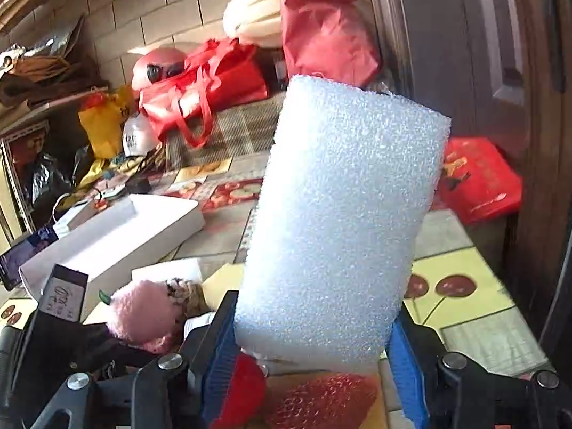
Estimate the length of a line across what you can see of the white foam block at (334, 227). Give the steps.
Actual span: about 4.6 cm
Edges: (258, 208), (413, 247)
Span in the image = sqrt((413 - 258)^2 + (247 - 208)^2) = 160 px
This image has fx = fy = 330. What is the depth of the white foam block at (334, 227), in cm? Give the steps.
Distance from the camera = focal length * actual span / span in the image = 330 * 4.6 / 160 = 9.5 cm
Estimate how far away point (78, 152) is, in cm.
97.2
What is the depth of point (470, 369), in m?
0.069
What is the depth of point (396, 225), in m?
0.089
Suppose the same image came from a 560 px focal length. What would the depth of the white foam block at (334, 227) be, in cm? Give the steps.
Distance from the camera = focal length * actual span / span in the image = 560 * 4.6 / 160 = 16.1 cm
